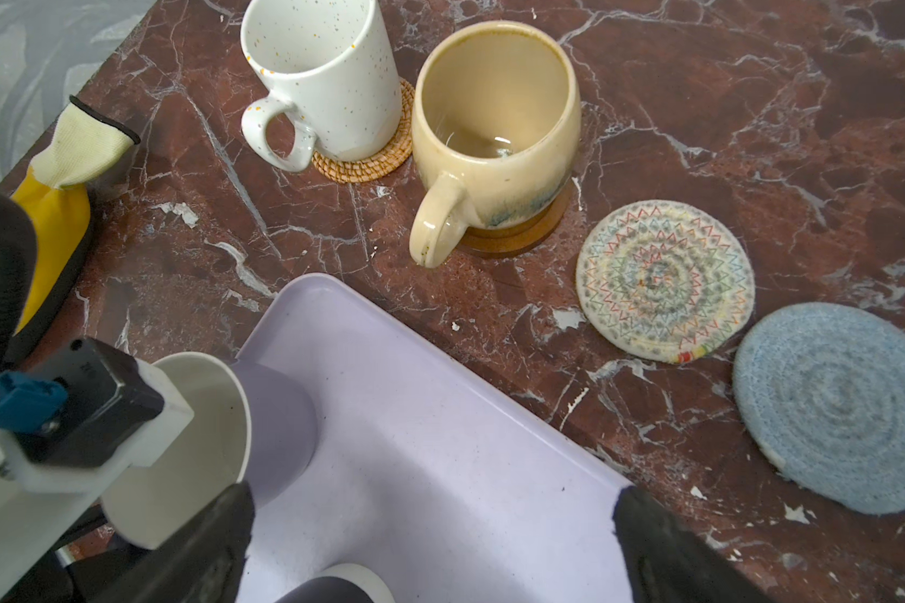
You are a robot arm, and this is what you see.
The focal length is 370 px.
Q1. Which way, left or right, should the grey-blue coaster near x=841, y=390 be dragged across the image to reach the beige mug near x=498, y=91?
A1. left

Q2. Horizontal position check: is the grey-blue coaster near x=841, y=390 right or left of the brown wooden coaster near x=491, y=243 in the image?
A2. right

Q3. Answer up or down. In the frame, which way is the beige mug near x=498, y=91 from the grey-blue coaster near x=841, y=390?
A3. up

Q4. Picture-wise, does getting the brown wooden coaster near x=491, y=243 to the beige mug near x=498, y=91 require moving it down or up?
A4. up

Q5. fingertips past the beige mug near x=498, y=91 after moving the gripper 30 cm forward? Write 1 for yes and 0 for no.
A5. 1

